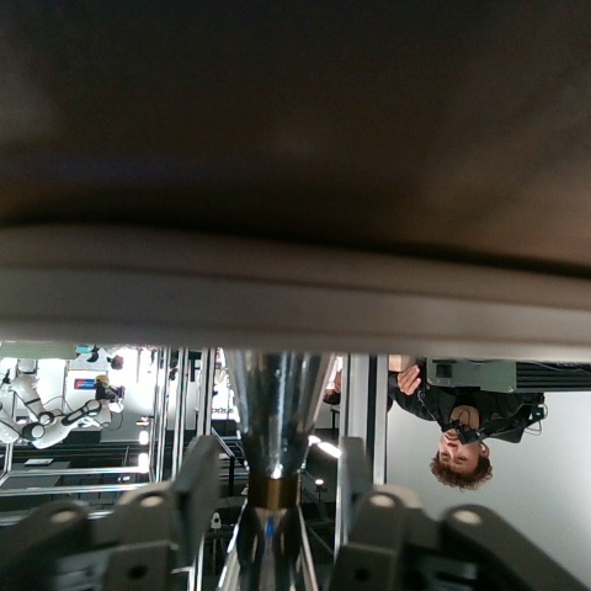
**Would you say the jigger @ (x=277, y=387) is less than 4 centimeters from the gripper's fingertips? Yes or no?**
No.

